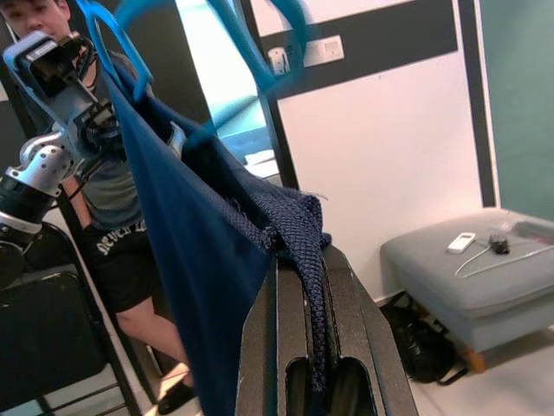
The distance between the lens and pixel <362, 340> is 0.067 m.
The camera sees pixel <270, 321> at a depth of 0.072 m.
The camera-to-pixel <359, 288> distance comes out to 0.077 m.
